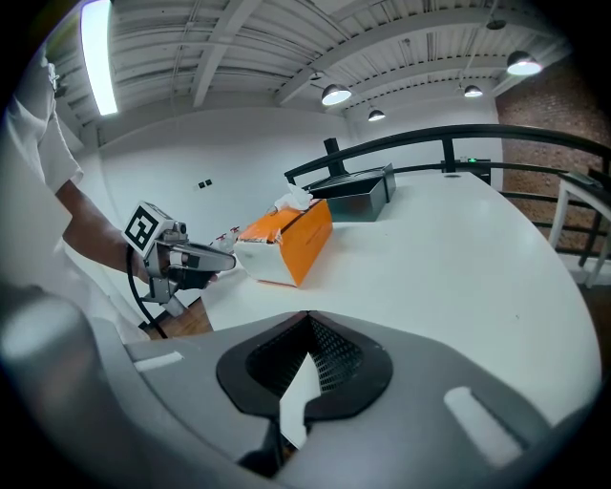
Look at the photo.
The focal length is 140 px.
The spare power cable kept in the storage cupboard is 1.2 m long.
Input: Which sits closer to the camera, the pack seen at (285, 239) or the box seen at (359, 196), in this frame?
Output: The pack is closer.
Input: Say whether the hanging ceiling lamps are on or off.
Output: Switched on
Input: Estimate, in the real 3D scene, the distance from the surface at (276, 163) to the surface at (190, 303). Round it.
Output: roughly 3.2 metres
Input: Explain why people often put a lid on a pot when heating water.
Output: A lid traps the heat, so the water boils faster.
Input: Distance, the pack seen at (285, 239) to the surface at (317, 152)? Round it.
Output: They're about 4.3 metres apart.
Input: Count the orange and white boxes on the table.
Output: There is one orange and white box on the table.
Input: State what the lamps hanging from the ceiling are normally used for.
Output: They are normally used to light up the room.
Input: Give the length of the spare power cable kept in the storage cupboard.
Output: The spare power cable is 1.2 m long.
